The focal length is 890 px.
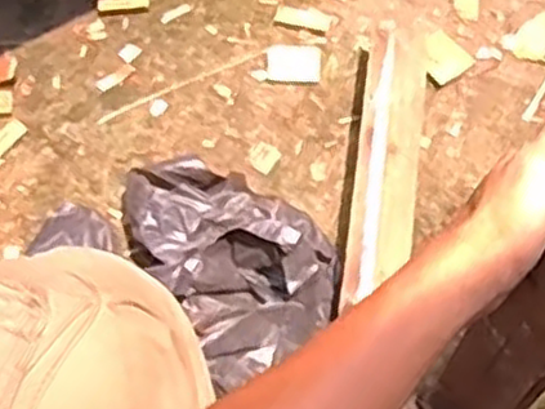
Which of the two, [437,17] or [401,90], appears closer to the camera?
[401,90]

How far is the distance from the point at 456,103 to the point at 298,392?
2.164 ft

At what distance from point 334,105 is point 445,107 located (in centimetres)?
12.2

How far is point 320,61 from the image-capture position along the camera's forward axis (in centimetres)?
100.5

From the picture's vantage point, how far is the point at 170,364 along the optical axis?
389 millimetres

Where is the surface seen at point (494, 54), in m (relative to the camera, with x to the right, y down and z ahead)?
(0.252, -0.170, 1.017)

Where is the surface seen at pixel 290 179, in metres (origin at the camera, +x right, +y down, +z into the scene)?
(0.019, -0.026, 0.944)

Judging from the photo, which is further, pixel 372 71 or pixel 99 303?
pixel 372 71

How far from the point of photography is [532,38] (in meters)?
1.030

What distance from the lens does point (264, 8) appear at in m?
1.031

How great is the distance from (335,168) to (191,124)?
164mm

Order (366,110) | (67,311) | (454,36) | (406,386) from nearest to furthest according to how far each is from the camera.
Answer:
(67,311) → (406,386) → (366,110) → (454,36)

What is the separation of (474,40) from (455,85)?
0.069 meters

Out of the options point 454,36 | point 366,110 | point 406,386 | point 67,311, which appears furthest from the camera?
point 454,36

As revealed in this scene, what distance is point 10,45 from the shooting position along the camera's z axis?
1.010m

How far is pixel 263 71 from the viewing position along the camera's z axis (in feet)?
3.277

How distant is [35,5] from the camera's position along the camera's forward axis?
1032 millimetres

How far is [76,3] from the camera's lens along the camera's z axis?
3.384 feet

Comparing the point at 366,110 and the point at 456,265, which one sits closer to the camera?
the point at 456,265

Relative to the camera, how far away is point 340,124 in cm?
97.2

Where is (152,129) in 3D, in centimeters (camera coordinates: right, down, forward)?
(-13.0, -8.1, 96.7)

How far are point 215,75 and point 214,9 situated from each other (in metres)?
0.087

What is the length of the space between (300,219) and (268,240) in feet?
0.400
